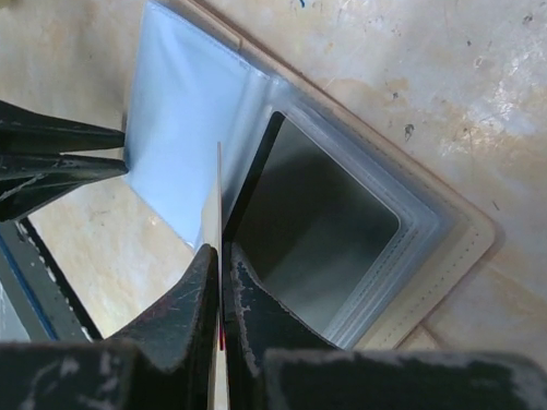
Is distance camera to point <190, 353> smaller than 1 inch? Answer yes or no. No.
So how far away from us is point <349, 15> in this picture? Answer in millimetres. 138
